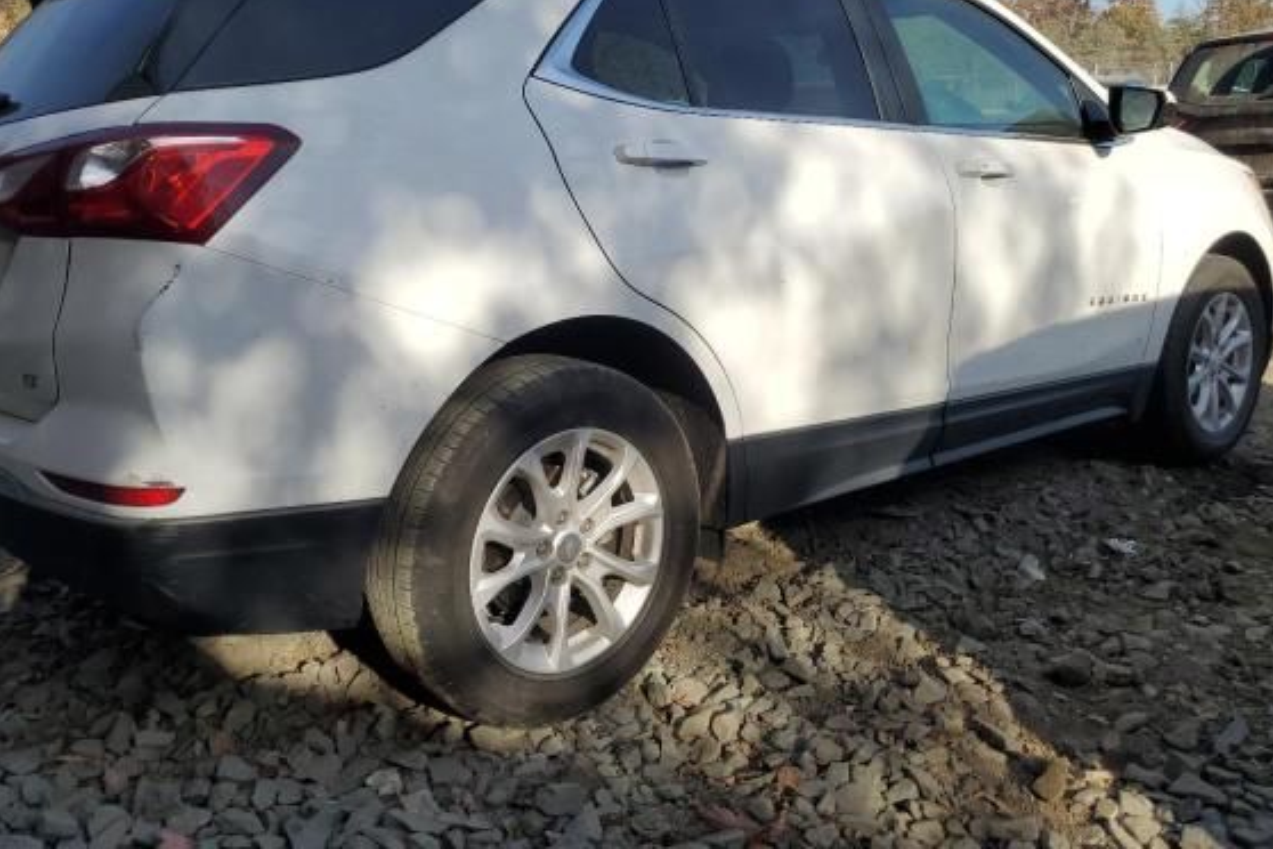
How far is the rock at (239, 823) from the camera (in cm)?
223.4
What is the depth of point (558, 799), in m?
2.344
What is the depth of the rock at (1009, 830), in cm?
225.8
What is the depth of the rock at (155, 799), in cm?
230.3
